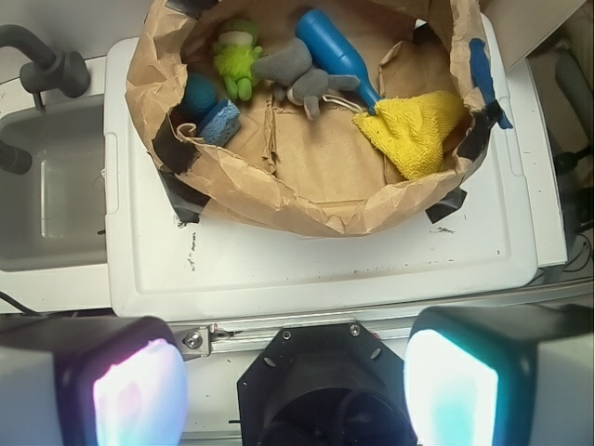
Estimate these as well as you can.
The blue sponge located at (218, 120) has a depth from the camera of 0.265 m.
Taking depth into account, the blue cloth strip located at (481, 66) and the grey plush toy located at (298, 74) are 0.138 m apart.
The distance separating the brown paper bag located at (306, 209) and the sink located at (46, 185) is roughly 0.371 m.
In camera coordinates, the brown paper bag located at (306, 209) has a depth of 0.163 m.
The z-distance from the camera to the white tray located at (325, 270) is 0.279 m.
